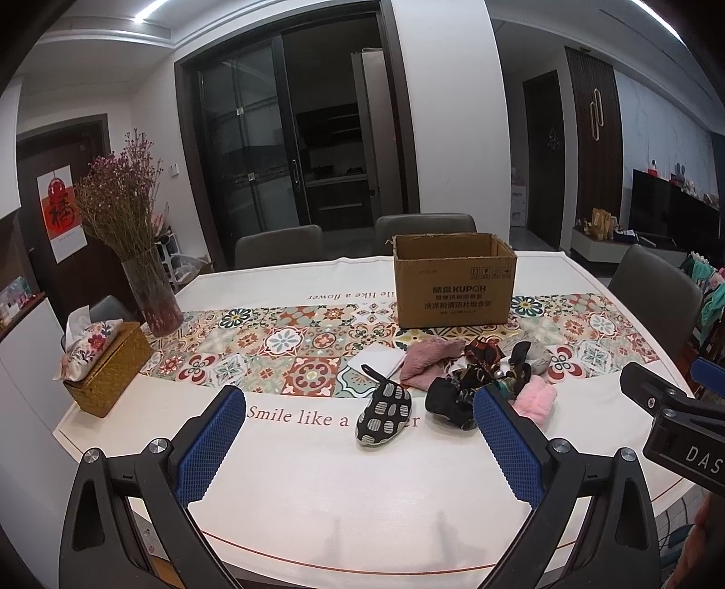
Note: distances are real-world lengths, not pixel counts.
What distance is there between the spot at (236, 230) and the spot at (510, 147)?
374.3 cm
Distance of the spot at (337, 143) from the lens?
287.4 cm
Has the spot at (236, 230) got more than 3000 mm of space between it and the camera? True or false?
false
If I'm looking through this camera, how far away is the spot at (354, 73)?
135.5 cm
